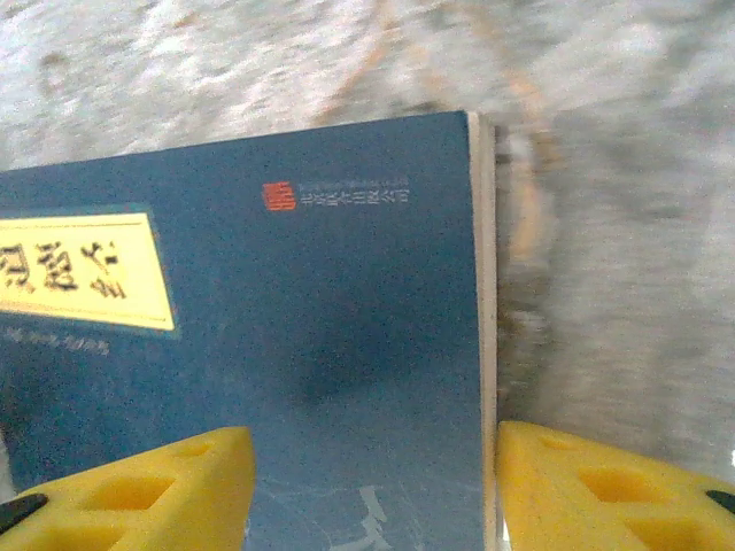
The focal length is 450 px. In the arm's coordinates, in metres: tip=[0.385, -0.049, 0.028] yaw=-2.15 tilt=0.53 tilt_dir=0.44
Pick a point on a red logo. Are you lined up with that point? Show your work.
Red logo: pixel (279, 195)
Going straight down, the gripper lands at: (377, 442)
Offset right in the image ≈ -0.017 m
Offset up in the image ≈ 0.052 m
Image right, in the arm's axes = (cos(yaw), sin(yaw)) = (cos(-2.15), sin(-2.15)) = (-0.547, -0.837)
Image up, in the arm's axes = (-sin(yaw), cos(yaw)) = (0.837, -0.547)
Move = offset right × image right + offset up × image up = -0.017 × (-0.547, -0.837) + 0.052 × (0.837, -0.547) = (0.053, -0.014) m
Target = tip + move = (0.385, -0.049) + (0.053, -0.014) = (0.438, -0.063) m
Length of the move = √(0.053² + (-0.014)²) = 0.055 m
Lined up (within 0.02 m)? 0.055 ≥ 0.02, so no
